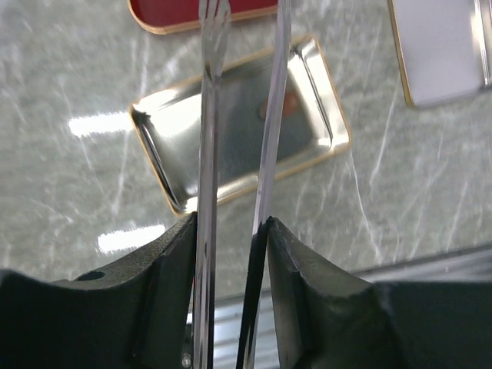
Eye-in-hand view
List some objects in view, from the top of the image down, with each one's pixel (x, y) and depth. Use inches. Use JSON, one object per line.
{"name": "silver rectangular tray", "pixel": [443, 47], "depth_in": 14.0}
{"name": "small brown food piece", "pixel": [291, 103], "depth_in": 13.1}
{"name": "silver rectangular tray", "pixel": [166, 122], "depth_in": 12.6}

